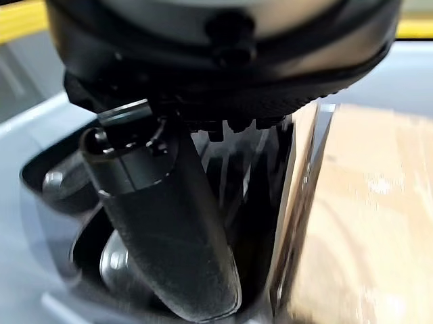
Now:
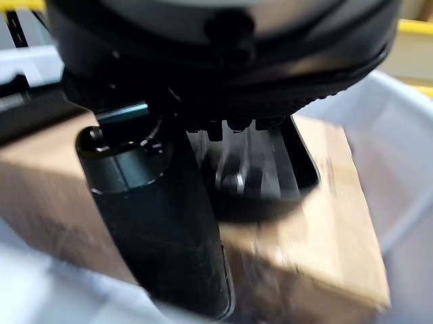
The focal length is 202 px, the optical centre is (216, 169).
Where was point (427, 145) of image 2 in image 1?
out of view
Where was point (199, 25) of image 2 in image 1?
on the gripper
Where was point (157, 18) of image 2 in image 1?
on the gripper
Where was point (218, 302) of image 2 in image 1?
on the gripper
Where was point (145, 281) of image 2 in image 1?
on the gripper
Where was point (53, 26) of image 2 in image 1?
on the gripper
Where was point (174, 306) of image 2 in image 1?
on the gripper
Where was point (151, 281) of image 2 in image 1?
on the gripper
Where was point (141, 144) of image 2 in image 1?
on the gripper
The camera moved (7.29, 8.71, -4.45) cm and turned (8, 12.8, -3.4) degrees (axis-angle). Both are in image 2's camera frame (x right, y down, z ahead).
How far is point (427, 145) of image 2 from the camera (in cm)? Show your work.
Same point in image 1: out of view, so can't triangulate
Estimated depth ≈ 12.4 cm
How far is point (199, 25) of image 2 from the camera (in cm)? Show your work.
Same point in image 1: it moves with the camera, so can't triangulate
Estimated depth ≈ 4.4 cm
